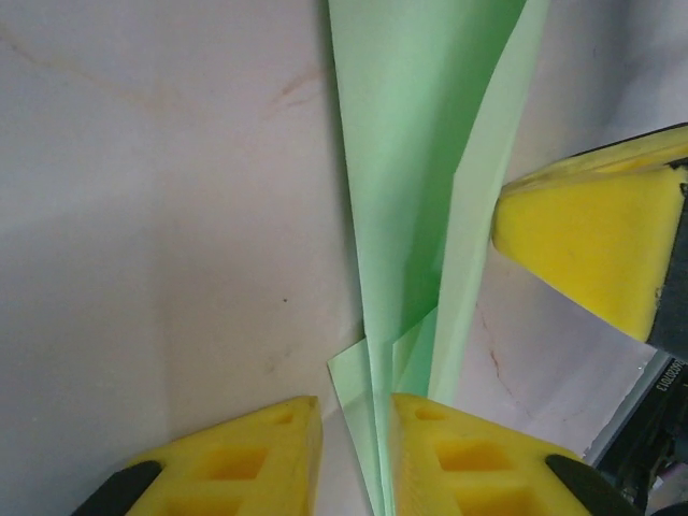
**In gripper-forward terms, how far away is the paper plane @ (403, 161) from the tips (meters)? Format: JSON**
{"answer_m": 0.02}

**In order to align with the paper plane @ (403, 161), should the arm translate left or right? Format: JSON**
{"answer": "right"}

